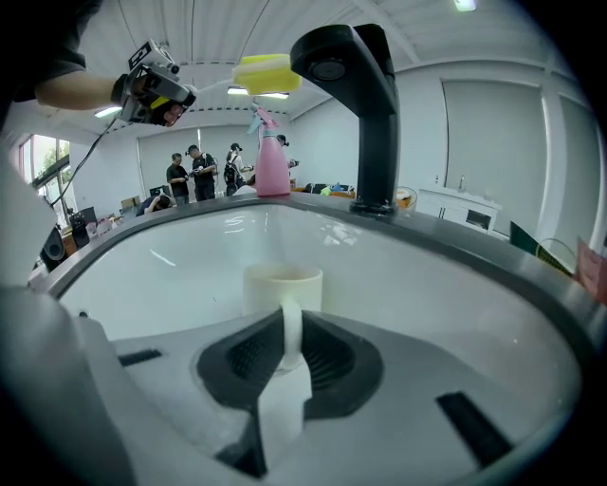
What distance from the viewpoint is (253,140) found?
3.593 metres

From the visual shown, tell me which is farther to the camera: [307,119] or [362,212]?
[307,119]

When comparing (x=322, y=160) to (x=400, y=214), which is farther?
(x=322, y=160)

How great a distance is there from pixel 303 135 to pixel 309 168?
1.018 metres

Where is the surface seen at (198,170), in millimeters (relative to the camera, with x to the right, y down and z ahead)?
(-1820, -1352, 2193)

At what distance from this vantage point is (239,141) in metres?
3.424

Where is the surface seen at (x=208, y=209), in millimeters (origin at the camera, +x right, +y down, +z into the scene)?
(-183, -70, 266)

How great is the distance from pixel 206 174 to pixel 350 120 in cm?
307.1

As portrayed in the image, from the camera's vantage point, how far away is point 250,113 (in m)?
3.071

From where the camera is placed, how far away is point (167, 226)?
0.213 meters

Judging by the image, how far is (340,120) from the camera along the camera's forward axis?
2.393m

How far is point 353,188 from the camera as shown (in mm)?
2743

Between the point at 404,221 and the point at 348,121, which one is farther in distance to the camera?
the point at 348,121

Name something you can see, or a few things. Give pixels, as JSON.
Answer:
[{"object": "cup", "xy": [282, 289]}]

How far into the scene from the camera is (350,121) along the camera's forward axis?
2252mm

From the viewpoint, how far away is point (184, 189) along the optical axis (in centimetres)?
241.9

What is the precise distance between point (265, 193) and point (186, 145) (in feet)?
14.751
